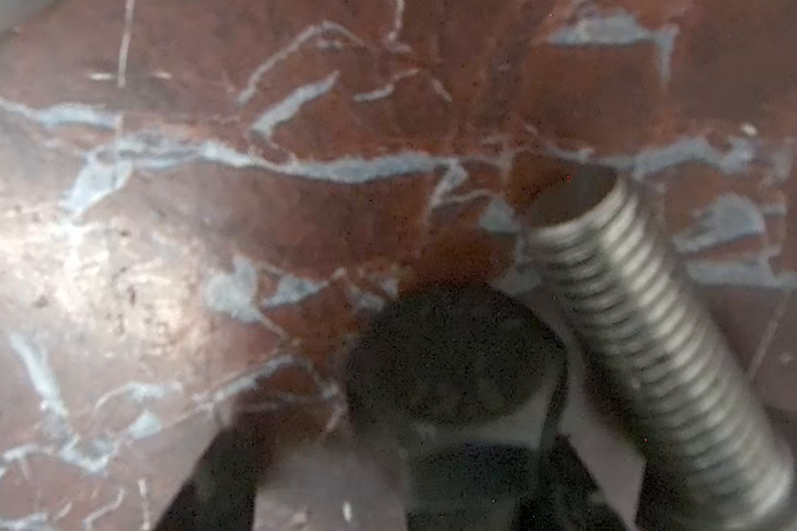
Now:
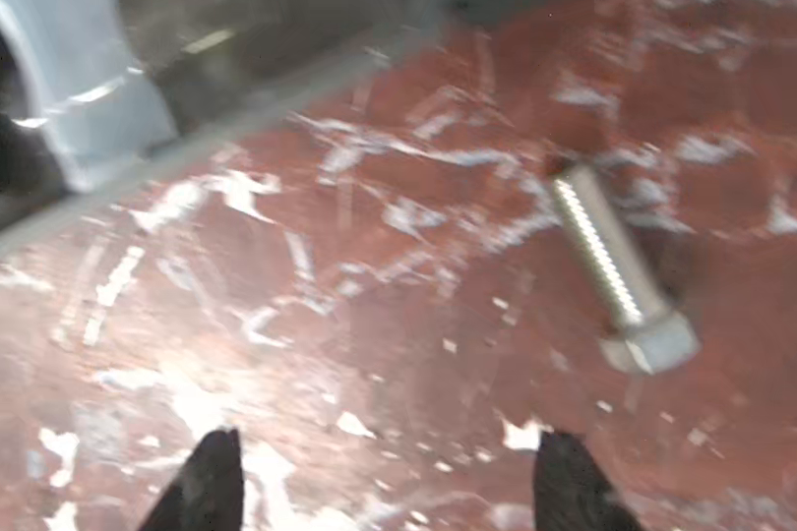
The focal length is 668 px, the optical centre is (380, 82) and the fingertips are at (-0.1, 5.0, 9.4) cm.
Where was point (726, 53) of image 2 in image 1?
out of view
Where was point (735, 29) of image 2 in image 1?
out of view
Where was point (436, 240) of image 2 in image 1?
[308, 330]
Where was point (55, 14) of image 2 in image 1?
out of view
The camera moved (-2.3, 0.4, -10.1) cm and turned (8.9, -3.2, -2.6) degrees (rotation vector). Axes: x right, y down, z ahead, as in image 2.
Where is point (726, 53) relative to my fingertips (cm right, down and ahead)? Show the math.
Same point in image 1: out of view, so can't triangulate
Estimated depth ≈ 18.1 cm
Right of the camera = (x − centre x) × depth ÷ focal length = (726 − 380) × 18.1 ÷ 668 = 9.4 cm
Down from the camera = (y − centre y) × depth ÷ focal length = (53 − 82) × 18.1 ÷ 668 = -0.8 cm
Offset = (right, down, depth) − fingertips = (9.4, -0.8, 18.1) − (-0.1, 5.0, 9.4) = (9.5, -5.8, 8.7) cm
Between the fingers? no
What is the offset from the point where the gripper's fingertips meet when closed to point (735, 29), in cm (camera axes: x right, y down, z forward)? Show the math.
Same point in image 1: out of view, so can't triangulate
Estimated depth ≈ 18.0 cm
Right of the camera = (x − centre x) × depth ÷ focal length = (735 − 380) × 18.0 ÷ 668 = 9.6 cm
Down from the camera = (y − centre y) × depth ÷ focal length = (29 − 82) × 18.0 ÷ 668 = -1.4 cm
Offset = (right, down, depth) − fingertips = (9.6, -1.4, 18.0) − (-0.1, 5.0, 9.4) = (9.7, -6.4, 8.6) cm
Between the fingers? no
